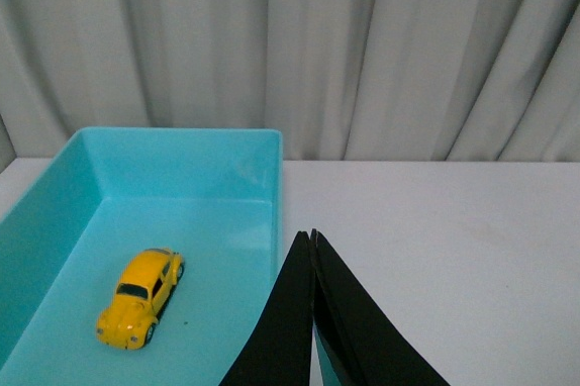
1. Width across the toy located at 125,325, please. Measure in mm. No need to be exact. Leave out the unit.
45
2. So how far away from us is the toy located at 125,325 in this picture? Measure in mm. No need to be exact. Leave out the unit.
340
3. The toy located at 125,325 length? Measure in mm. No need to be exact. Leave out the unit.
97
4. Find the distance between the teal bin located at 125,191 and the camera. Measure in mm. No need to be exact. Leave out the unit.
529
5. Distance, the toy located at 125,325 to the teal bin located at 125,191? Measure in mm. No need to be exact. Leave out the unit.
222
